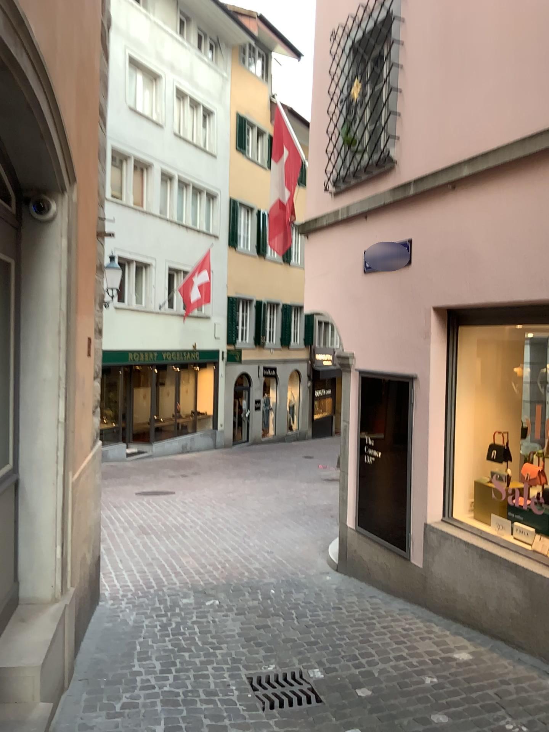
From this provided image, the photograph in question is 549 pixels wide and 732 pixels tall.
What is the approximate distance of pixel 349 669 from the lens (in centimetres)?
386

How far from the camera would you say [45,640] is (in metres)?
3.02

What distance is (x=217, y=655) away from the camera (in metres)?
4.06

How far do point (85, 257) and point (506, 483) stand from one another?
10.9 ft

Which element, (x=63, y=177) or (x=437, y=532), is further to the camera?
(x=437, y=532)

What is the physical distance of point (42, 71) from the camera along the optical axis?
2730 mm

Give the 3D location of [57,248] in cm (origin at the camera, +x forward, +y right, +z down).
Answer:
(343, -123, -65)

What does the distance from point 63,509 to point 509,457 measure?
312cm

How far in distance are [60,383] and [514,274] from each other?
118 inches

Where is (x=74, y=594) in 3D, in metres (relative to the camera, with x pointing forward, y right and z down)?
(3.64, -1.20, 1.38)

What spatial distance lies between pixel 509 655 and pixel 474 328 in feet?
7.42

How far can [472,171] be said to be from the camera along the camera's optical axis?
14.4ft

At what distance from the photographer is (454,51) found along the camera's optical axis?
15.2 ft

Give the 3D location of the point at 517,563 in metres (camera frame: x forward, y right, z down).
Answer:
(4.09, 1.62, 1.34)

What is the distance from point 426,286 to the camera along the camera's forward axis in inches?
197

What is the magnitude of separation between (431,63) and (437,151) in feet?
2.50

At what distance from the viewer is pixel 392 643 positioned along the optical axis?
4191 mm

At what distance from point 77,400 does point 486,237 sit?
2.99 metres

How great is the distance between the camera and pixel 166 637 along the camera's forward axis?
431 centimetres
